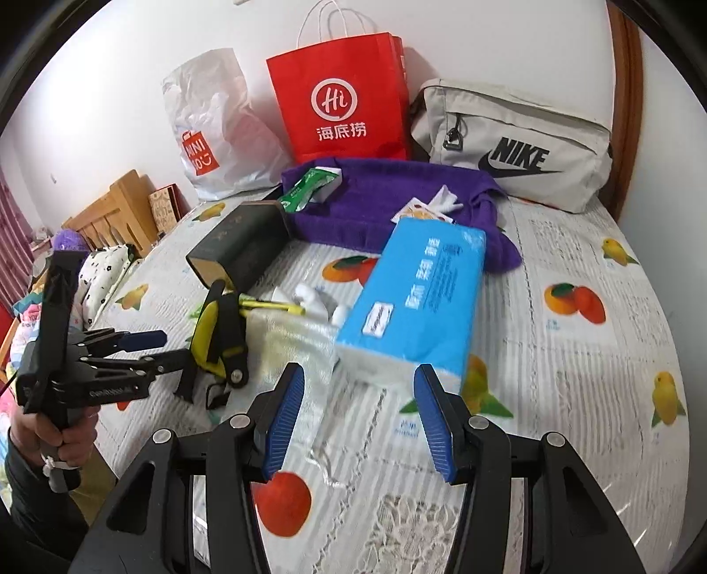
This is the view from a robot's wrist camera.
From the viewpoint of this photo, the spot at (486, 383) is 19 centimetres away.
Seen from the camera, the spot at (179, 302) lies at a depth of 32 centimetres.
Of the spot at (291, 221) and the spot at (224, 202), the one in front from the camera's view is the spot at (291, 221).
